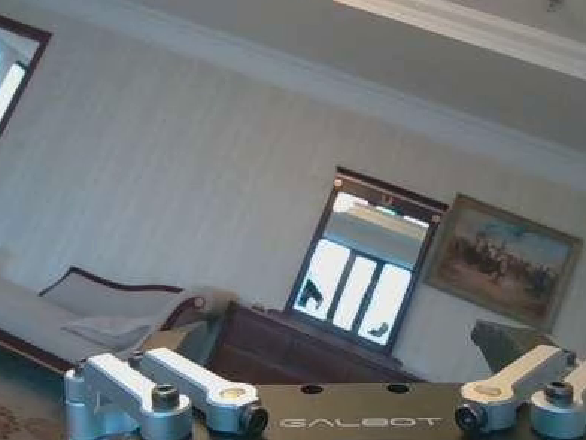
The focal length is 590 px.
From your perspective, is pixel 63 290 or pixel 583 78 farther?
pixel 63 290

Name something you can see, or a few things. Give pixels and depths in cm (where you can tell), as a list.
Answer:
- mirror (361, 282)
- painting (501, 258): 354.6 cm
- chaise (24, 310): 318.1 cm

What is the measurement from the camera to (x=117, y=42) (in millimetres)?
4132

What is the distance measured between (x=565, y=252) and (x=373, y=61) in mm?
1636

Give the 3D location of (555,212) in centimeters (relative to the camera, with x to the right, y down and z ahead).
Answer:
(161.2, -4.6, 355.0)

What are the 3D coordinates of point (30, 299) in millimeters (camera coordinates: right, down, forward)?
(-1546, 465, 3518)

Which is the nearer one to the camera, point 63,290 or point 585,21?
point 585,21

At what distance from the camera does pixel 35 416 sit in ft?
9.485

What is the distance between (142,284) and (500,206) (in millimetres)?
2313

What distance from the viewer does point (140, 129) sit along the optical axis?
4002 millimetres

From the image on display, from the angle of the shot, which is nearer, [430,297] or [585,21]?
[585,21]

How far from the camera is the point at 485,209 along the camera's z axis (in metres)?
3.605

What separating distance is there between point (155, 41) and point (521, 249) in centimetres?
280.6

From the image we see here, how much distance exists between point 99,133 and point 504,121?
2.670 meters

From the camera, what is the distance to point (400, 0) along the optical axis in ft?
9.353

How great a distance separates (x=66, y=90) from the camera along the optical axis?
13.533 ft

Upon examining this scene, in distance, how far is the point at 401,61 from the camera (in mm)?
3329

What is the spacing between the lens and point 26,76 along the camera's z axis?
417.7cm
